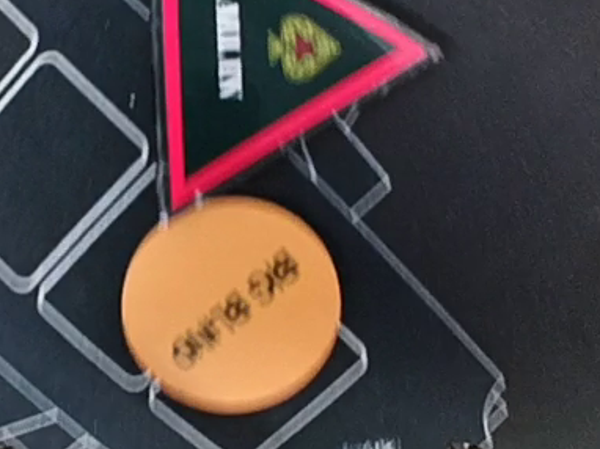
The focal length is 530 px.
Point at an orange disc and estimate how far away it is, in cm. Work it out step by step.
Position in the image: (231, 299)
Edge pixels: (134, 357), (330, 258)
Apparent size = √((330 − 134)² + (357 − 258)²) = 220 px
Actual size ≈ 5.0 cm
Distance = focal length × actual size ÷ apparent size = 530 × 5.0 ÷ 220 = 12.0 cm
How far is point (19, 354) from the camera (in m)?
0.120
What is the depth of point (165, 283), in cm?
11.5
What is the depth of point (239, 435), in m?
0.125
